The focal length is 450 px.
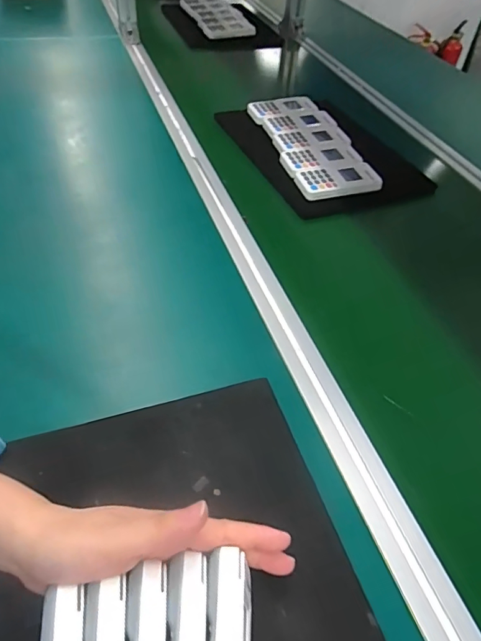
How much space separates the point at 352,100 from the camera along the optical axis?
1221 millimetres

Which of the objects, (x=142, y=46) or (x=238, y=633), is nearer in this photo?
(x=238, y=633)

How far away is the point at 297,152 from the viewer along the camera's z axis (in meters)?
0.731

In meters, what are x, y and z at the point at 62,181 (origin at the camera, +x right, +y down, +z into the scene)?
(-0.265, -0.206, 0.669)

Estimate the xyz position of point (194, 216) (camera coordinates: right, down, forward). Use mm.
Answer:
(-68, -155, 670)

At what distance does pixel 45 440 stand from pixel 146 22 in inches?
49.85

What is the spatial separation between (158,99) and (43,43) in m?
0.385

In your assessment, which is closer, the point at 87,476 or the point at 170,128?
the point at 87,476

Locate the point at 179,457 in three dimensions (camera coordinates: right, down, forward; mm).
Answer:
(-53, 118, 387)

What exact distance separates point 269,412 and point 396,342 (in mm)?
454

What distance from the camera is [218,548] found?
28.2 centimetres

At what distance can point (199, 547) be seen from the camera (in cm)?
28.2

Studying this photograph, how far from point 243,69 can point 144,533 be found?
3.950 feet

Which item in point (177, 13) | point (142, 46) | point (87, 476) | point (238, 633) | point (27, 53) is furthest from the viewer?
point (177, 13)

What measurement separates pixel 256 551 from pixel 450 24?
2.301m

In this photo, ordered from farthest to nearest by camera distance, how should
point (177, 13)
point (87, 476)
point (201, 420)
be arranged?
point (177, 13), point (201, 420), point (87, 476)

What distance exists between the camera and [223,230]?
0.632 metres

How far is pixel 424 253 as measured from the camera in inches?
41.86

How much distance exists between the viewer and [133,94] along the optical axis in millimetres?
885

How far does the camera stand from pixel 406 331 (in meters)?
0.782

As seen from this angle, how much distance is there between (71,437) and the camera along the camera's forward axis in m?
0.391

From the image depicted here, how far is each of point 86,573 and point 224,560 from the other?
0.266 ft

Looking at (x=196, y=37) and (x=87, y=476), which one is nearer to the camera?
(x=87, y=476)
